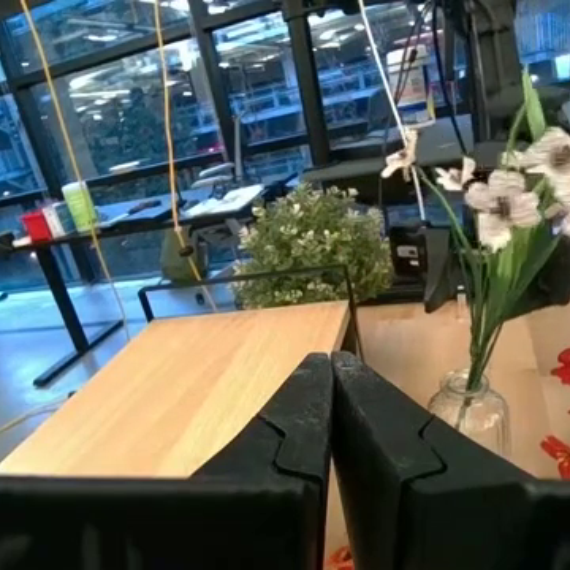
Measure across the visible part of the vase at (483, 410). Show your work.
Actual size ~ 6.7 cm
Endpoints: (440, 383), (509, 427)
Size in the image = sqrt((509 - 440)**2 + (427 - 383)**2) = 82 px
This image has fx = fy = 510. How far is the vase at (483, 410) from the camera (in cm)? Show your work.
Distance from the camera = focal length * actual size / size in the image = 510 * 6.7 / 82 = 41.7 cm
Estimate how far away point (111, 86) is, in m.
3.797
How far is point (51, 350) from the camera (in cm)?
347.8
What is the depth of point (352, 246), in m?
0.552
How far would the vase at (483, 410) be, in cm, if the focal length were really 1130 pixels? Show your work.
Distance from the camera = focal length * actual size / size in the image = 1130 * 6.7 / 82 = 92.3 cm
